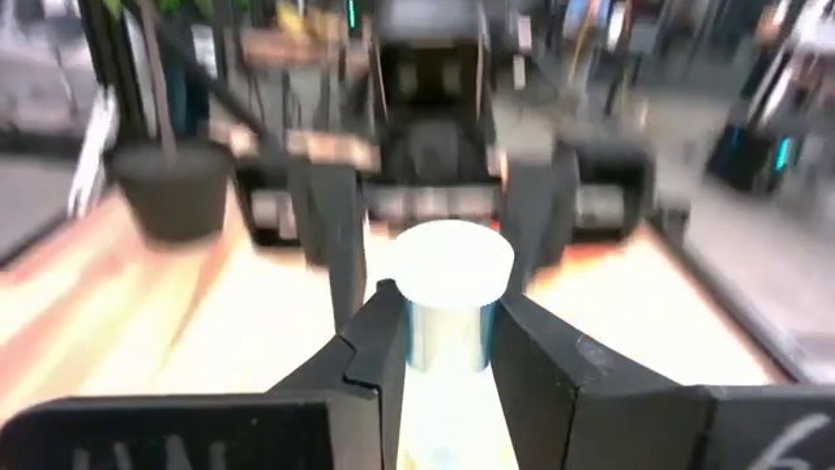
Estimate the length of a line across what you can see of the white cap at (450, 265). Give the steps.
True size ≈ 2.4 cm
Edge pixels: (394, 265), (512, 265)
Apparent size = 512 - 394 = 118 px
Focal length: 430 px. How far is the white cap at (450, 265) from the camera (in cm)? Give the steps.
Depth = focal length × true size / apparent size = 430 × 2.4 / 118 = 8.7 cm
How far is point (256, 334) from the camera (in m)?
0.362
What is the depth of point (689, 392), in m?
0.039
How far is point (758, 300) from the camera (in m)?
1.931
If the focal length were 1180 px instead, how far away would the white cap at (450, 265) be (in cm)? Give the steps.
Depth = focal length × true size / apparent size = 1180 × 2.4 / 118 = 24.0 cm
